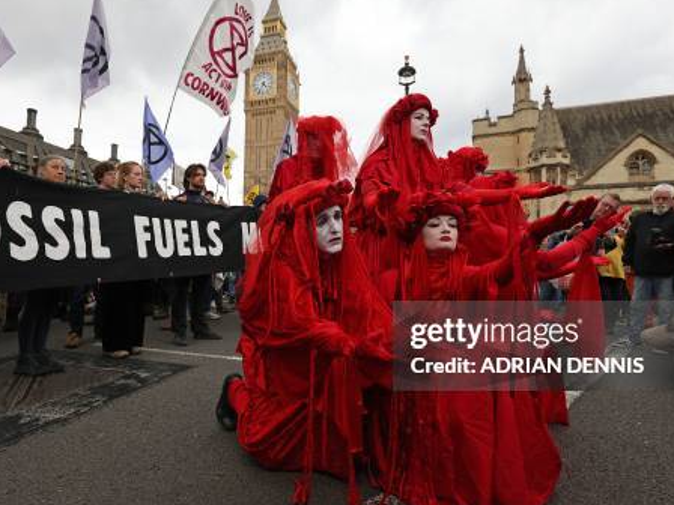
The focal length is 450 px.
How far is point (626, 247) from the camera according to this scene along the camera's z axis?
591cm

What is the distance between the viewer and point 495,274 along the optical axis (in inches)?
82.0

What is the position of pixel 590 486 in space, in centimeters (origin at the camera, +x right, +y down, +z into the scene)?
(119, 110, 221)

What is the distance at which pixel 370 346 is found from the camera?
1.86 m

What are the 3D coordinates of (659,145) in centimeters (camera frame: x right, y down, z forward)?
(2079, -698, 3022)

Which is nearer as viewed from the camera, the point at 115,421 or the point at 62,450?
the point at 62,450

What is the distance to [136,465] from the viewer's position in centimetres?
227

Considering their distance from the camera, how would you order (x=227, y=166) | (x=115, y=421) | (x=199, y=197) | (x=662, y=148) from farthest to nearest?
(x=662, y=148)
(x=227, y=166)
(x=199, y=197)
(x=115, y=421)

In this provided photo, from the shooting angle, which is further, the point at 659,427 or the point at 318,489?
the point at 659,427

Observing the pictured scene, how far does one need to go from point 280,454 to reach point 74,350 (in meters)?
3.63

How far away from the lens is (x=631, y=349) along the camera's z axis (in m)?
5.38

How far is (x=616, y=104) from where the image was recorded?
37585 millimetres

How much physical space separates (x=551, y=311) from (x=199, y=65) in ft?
19.3

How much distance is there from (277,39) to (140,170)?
6527 cm

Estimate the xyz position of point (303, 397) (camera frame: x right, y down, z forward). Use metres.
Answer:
(-0.17, 0.71, 2.22)

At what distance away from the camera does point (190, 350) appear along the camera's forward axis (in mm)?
4923

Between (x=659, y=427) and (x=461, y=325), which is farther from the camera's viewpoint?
(x=659, y=427)

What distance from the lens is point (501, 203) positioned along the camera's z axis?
8.71 ft

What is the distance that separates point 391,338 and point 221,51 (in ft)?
20.4

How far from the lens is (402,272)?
2.29 metres

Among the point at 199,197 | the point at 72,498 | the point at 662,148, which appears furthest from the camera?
the point at 662,148

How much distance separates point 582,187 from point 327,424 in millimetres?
33487

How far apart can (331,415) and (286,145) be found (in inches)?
273
